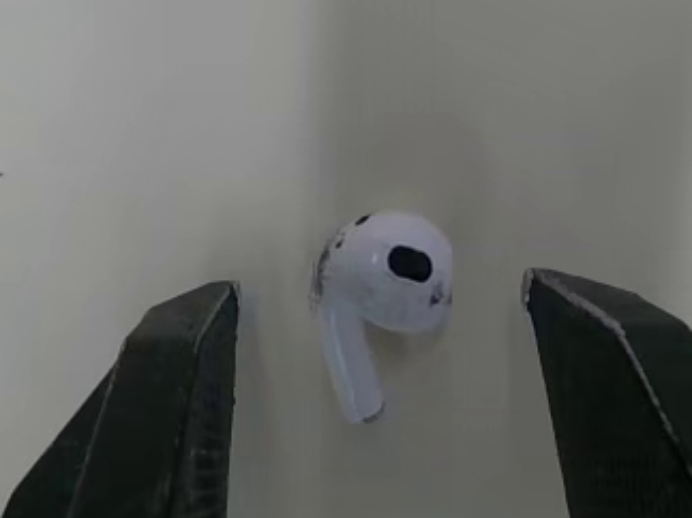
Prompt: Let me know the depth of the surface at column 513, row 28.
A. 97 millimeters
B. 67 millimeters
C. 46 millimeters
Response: A. 97 millimeters

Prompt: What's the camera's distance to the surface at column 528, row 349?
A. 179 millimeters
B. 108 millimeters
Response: B. 108 millimeters

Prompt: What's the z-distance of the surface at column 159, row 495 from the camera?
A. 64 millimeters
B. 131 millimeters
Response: A. 64 millimeters

